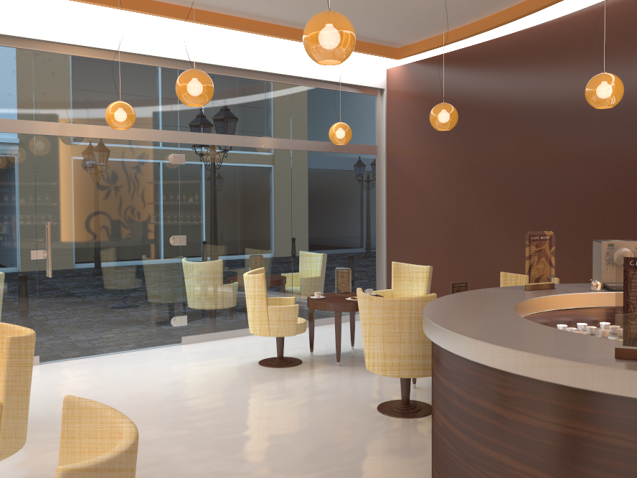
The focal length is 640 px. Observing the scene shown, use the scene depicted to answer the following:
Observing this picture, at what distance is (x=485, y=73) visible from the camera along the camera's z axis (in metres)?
8.02

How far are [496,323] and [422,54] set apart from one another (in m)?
6.59

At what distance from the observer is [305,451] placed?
14.5ft

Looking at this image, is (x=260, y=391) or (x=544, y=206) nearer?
(x=260, y=391)

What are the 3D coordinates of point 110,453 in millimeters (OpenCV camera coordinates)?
(-583, 604, 1813)

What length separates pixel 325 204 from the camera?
9.16 meters

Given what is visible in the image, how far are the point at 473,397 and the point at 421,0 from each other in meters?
5.36

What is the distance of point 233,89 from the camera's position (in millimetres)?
8251

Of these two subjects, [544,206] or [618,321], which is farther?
[544,206]

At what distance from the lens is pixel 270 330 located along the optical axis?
21.8 feet

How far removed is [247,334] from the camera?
849 centimetres

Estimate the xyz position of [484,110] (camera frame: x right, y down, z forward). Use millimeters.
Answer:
(2123, -1637, 8058)

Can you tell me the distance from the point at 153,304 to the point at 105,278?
664 mm

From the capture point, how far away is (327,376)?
6408 mm

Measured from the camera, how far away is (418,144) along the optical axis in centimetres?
911

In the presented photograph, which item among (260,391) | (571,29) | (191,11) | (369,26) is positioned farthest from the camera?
(369,26)

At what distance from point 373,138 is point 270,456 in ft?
20.3

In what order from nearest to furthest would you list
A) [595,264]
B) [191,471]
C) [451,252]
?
1. [191,471]
2. [595,264]
3. [451,252]

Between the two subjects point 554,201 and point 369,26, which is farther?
point 369,26

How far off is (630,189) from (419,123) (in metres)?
3.54

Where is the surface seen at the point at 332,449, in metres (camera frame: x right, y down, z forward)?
(0.10, 1.47, 4.47)

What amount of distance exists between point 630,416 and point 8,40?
680 cm

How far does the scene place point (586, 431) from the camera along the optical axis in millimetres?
2411
